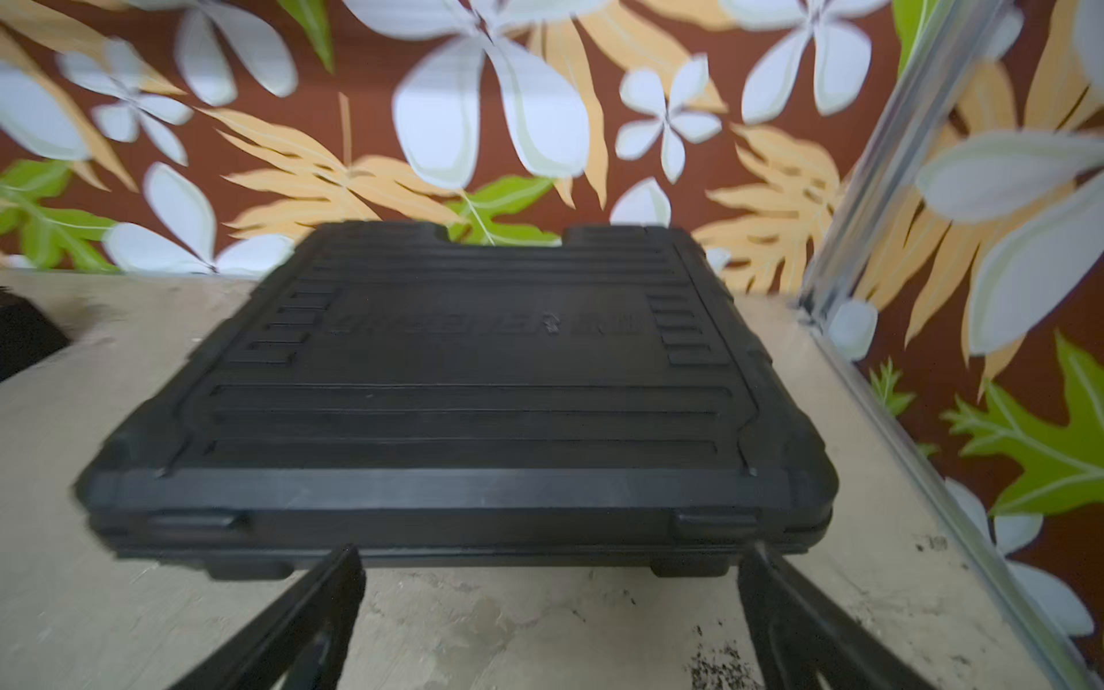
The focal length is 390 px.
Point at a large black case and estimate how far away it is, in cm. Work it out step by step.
Pixel: (466, 394)
Edge pixels: (146, 401), (790, 397)
Apparent size = sqrt((790 - 146)^2 + (401 - 397)^2) = 644 px
Real size ≈ 34.7 cm
Distance = focal length * real size / apparent size = 390 * 34.7 / 644 = 21.0 cm
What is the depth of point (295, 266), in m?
0.30
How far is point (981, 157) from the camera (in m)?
0.31
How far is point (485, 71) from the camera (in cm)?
34.7
